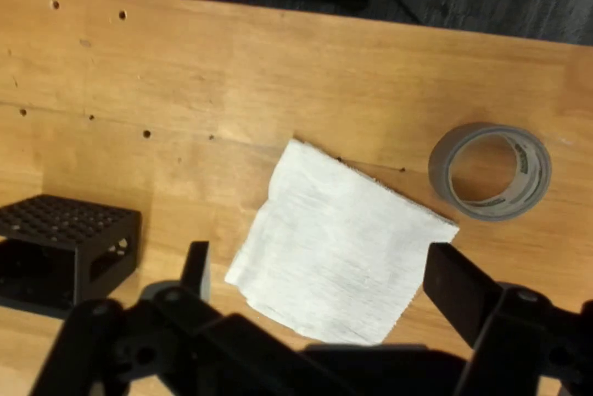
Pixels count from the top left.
[INFO] the white terry cloth real width: 197mm.
[INFO] depth reading for the white terry cloth: 465mm.
